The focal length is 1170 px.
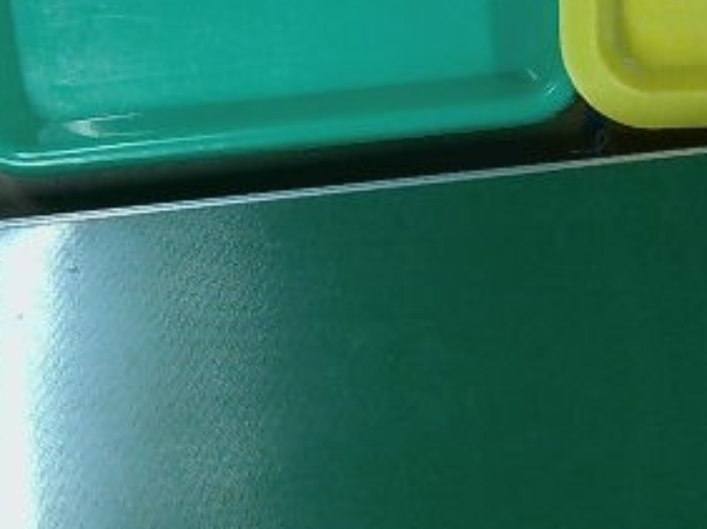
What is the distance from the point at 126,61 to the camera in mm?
489

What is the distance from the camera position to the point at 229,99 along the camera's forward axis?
48.8 centimetres

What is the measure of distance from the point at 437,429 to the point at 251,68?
6.60 inches

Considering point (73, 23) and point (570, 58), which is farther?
point (73, 23)

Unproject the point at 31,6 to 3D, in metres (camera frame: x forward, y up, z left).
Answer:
(0.489, 0.105, 0.129)

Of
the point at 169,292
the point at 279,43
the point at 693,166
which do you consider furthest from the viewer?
the point at 279,43

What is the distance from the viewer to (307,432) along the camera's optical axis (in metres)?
0.437

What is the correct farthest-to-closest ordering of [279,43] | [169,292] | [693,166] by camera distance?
[279,43], [169,292], [693,166]

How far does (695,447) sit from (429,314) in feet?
0.363

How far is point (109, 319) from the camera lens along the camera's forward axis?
0.437 meters

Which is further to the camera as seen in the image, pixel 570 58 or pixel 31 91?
pixel 31 91

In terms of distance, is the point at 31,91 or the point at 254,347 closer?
the point at 254,347

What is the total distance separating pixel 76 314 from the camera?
438 millimetres

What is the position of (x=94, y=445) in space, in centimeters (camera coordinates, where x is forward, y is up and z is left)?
(44.6, -6.7, 9.5)

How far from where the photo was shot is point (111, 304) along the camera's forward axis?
1.432 feet

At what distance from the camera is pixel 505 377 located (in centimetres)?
42.6

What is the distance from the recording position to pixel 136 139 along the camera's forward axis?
1.549 ft

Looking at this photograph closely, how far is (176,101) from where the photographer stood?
490 mm

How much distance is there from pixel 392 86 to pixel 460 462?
0.513ft

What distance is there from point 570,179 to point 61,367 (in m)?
0.198

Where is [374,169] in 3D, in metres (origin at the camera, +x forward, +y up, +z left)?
(0.488, 0.040, -0.009)

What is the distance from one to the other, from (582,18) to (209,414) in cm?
20.6

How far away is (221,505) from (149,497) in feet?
0.089
